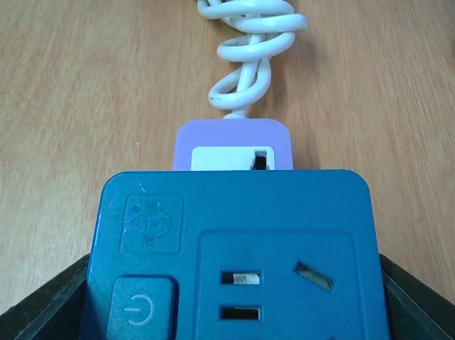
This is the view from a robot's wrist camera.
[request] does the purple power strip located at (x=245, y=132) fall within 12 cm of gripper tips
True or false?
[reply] true
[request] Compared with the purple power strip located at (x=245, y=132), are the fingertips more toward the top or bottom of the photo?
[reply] bottom
